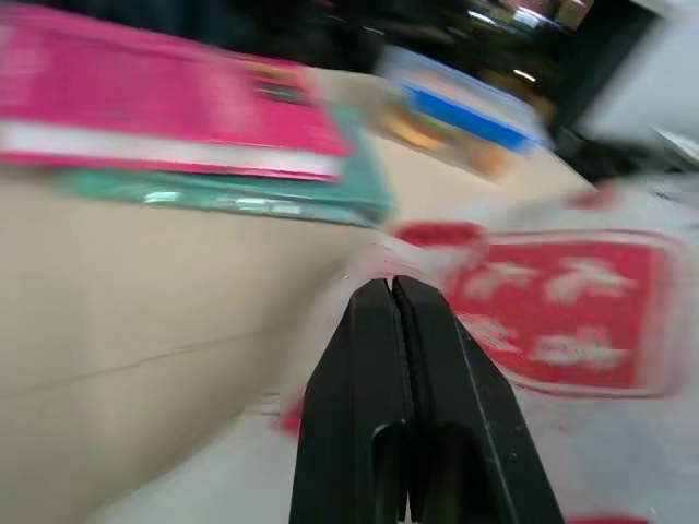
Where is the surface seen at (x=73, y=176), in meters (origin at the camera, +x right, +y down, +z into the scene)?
(-0.175, -0.056, 0.271)

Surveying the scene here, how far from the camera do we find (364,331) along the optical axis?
0.071 metres

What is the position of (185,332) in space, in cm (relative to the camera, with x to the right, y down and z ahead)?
(-9.0, 3.8, 23.6)

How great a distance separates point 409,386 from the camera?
63 millimetres

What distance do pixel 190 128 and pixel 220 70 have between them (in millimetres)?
99

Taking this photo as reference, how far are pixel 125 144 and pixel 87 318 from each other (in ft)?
0.368

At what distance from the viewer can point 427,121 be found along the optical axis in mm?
469

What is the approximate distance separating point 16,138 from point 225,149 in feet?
0.383

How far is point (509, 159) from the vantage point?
0.495 m

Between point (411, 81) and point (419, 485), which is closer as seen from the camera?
point (419, 485)

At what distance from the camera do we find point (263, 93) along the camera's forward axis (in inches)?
13.84

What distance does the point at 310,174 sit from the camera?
0.329m

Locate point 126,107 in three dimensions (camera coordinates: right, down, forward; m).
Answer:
(-0.147, -0.103, 0.281)

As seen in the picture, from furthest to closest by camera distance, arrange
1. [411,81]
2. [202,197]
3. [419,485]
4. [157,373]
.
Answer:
[411,81]
[202,197]
[157,373]
[419,485]

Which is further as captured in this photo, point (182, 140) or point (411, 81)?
point (411, 81)

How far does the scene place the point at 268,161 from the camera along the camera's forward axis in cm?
30.9

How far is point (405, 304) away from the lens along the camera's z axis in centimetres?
7.9

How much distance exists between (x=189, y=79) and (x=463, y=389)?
34.4 cm

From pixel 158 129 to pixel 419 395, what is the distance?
27.4 cm

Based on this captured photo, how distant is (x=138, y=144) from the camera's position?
26.9 cm

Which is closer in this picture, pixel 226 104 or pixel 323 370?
pixel 323 370

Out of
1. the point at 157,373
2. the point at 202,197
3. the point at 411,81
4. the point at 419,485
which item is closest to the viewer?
the point at 419,485

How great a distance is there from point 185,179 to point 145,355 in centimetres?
13.0
